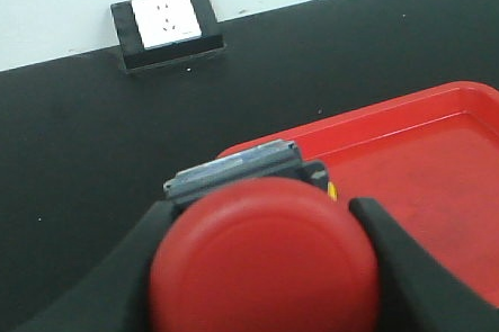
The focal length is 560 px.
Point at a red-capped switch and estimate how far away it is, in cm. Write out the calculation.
Position in the image: (265, 286)
Edges: (150, 285), (377, 285)
Size in the image = 377 - 150 = 227 px
Actual size ~ 3.8 cm
Depth = focal length * actual size / size in the image = 560 * 3.8 / 227 = 9.4 cm
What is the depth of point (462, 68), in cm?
73.3
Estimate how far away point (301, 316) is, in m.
0.090
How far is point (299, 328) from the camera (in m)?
0.089
